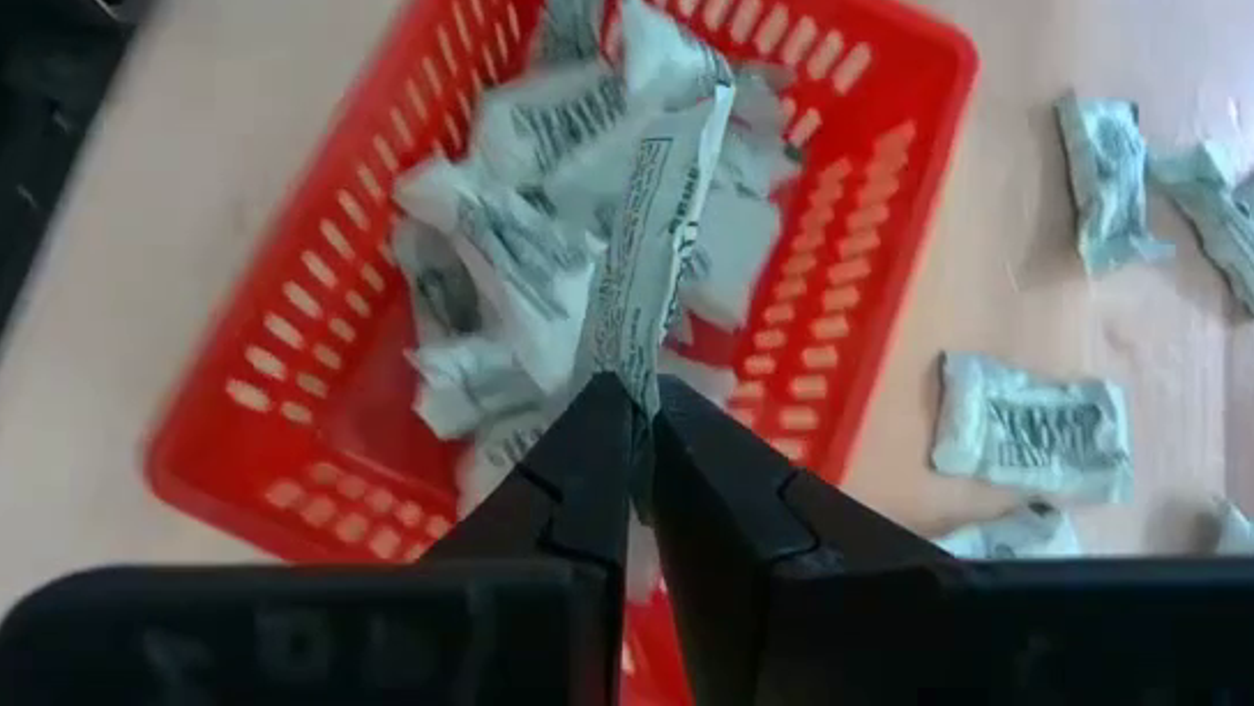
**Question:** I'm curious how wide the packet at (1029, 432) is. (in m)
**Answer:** 0.030

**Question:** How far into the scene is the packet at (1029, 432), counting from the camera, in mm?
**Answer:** 199

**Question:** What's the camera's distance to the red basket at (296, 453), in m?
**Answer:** 0.164

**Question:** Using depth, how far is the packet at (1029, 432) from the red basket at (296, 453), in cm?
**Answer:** 18.5

